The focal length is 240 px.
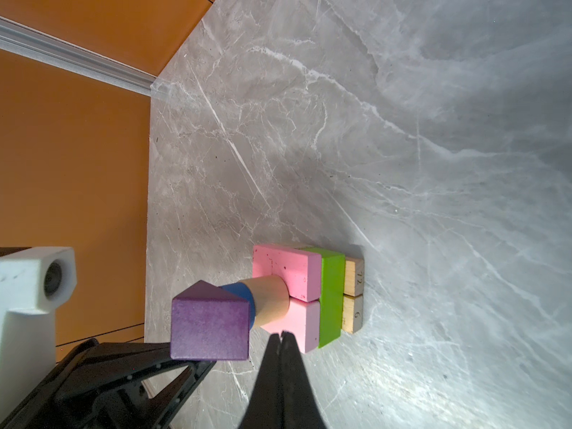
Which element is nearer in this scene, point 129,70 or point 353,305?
point 353,305

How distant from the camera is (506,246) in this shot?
0.442 feet

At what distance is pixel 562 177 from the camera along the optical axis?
0.396 feet

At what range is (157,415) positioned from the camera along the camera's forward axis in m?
0.15

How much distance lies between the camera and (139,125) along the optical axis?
64.0 cm

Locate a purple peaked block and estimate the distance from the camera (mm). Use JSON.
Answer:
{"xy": [210, 326], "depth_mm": 125}

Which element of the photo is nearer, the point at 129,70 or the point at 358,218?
the point at 358,218

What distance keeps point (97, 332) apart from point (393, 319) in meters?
0.72

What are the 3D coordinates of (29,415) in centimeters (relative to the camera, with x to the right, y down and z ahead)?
(-12.6, 9.2, 11.8)

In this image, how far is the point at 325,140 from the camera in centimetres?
22.2

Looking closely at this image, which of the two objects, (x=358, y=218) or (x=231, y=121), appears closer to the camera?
(x=358, y=218)

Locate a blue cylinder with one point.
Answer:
(241,293)

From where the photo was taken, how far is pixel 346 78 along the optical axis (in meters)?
0.21

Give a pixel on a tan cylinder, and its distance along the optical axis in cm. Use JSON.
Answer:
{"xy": [269, 300], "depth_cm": 15.7}

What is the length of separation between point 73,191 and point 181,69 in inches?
14.66

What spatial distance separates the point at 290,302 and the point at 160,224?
0.48 m

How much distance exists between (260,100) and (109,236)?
55.1 centimetres

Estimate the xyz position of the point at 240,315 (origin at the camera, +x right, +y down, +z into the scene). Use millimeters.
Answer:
(-24, 49, 126)

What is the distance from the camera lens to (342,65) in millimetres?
211

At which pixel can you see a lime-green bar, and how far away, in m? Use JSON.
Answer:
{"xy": [331, 297], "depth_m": 0.177}

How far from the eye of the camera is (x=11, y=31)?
0.47 m
